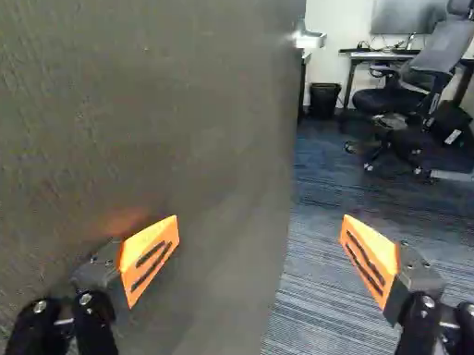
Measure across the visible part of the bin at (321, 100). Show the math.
True size ≈ 32.4 cm
Edge pixels: (310, 100), (337, 101)
Apparent size = √((337 − 310)² + (101 − 100)²) = 27 px
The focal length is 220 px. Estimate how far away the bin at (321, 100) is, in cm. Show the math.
Depth = focal length × true size ÷ apparent size = 220 × 32.4 ÷ 27 = 264.0 cm
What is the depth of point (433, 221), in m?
1.30
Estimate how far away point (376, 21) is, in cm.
218.9
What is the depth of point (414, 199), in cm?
147.4
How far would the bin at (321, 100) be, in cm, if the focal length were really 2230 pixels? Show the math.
Depth = focal length × true size ÷ apparent size = 2230 × 32.4 ÷ 27 = 2676.0 cm
